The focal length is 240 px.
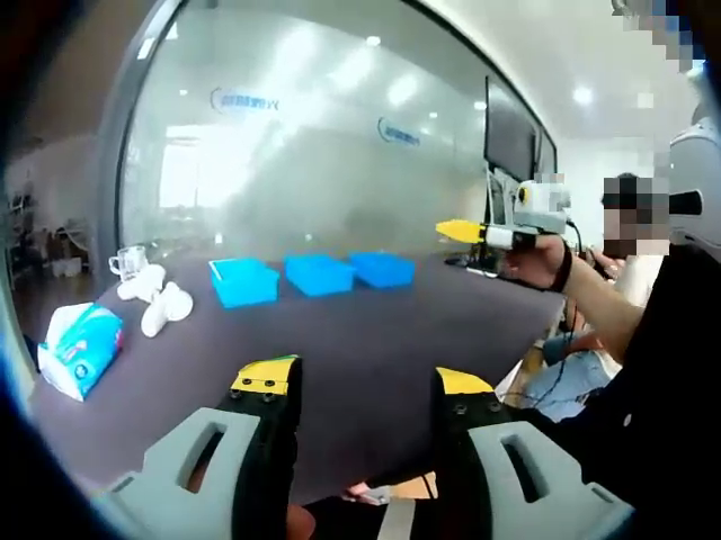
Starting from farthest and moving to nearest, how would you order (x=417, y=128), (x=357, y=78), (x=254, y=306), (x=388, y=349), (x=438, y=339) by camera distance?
(x=417, y=128), (x=357, y=78), (x=254, y=306), (x=438, y=339), (x=388, y=349)

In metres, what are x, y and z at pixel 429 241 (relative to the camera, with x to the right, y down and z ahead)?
(0.308, -0.102, 1.155)

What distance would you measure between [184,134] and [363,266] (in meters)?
0.701

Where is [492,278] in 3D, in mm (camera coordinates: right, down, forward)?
(427, 56, 735)

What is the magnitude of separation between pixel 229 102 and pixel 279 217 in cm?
44.3

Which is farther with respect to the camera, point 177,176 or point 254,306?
point 177,176

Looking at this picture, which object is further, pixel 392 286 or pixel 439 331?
pixel 392 286

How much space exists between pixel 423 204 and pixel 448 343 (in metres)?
0.853

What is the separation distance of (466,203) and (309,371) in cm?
128.8

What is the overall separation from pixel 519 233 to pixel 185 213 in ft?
2.687

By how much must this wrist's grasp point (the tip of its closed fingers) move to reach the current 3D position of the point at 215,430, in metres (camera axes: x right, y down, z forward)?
(-0.045, 0.002, -0.075)

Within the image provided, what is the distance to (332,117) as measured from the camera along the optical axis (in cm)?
74.5

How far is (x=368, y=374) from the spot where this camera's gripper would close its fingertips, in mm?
153

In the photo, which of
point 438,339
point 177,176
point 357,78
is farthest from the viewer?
point 357,78

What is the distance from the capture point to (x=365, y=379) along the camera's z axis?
0.803 ft

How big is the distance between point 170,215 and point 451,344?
805 mm

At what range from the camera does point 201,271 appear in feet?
1.887

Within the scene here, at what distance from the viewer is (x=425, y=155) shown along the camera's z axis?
1.018 m

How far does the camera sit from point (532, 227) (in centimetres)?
25.5

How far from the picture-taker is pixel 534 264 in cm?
27.8

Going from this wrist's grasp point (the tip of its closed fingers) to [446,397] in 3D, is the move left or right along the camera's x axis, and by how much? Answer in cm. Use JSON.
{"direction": "right", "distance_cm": 3.2}

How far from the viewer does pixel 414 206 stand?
41.13 inches

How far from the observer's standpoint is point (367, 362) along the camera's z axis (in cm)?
27.8

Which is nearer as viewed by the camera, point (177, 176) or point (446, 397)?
point (446, 397)

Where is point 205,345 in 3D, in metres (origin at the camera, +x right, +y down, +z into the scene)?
(-0.220, 0.114, 0.255)

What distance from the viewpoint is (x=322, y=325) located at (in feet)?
1.200

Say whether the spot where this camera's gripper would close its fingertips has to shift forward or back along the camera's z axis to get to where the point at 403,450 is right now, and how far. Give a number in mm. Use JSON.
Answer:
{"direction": "forward", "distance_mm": 24}
